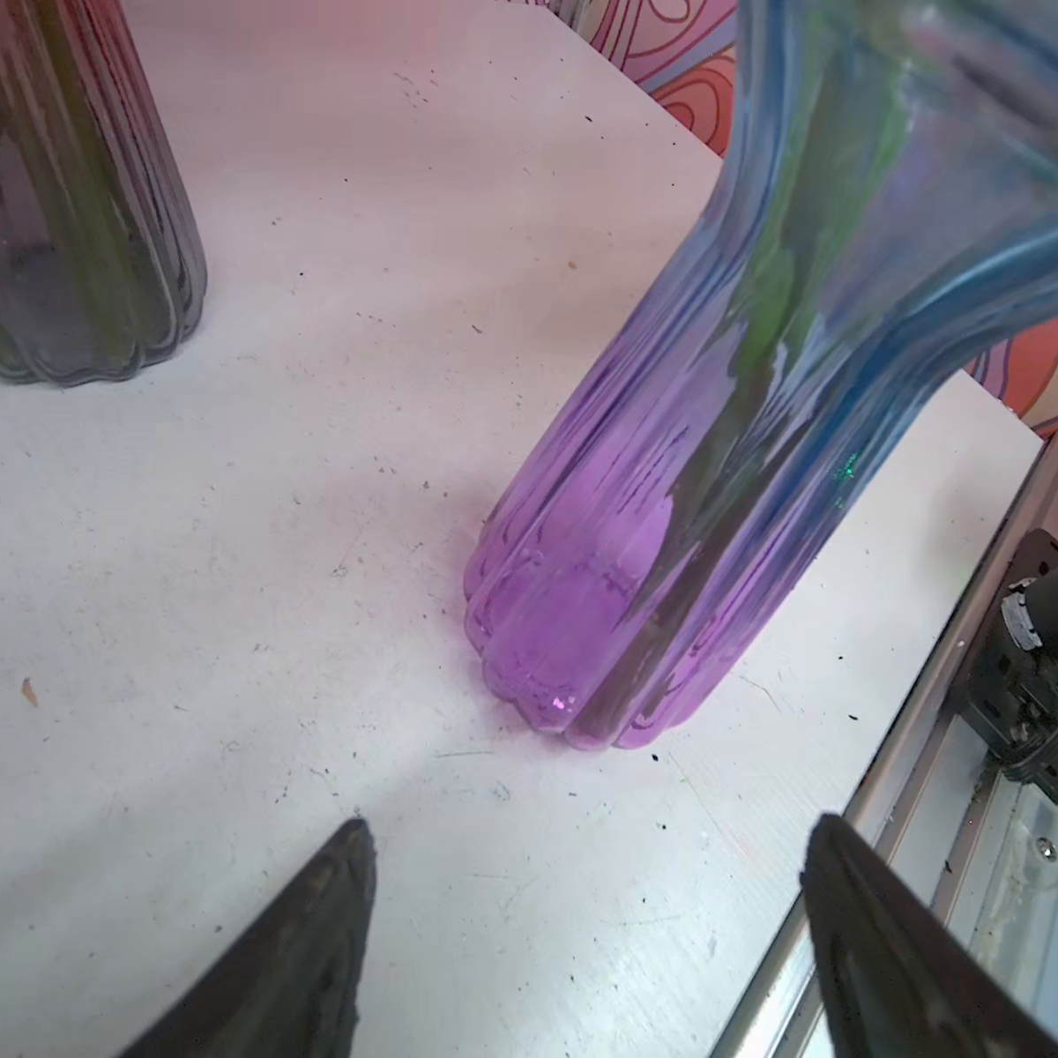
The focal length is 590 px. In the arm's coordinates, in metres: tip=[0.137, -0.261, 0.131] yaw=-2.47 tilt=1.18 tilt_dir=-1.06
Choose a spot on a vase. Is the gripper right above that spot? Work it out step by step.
Vase: pixel (976, 170)
Spot straight below the gripper: (435, 947)
Error right in the picture ≈ 0.020 m
Error up in the picture ≈ 0.059 m
Picture right, in the arm's axes = (cos(yaw), sin(yaw)) = (cos(-2.47), sin(-2.47)) = (-0.783, -0.622)
Picture up, in the arm's axes = (-sin(yaw), cos(yaw)) = (0.622, -0.783)
Move = error right × picture right + error up × picture up = 0.020 × (-0.783, -0.622) + 0.059 × (0.622, -0.783) = (0.021, -0.059) m
Goal = tip + move = (0.137, -0.261) + (0.021, -0.059) = (0.158, -0.320) m
Length of the move = √(0.021² + (-0.059)²) = 0.063 m
Lined up (within 0.02 m)? 0.063 ≥ 0.02, so no
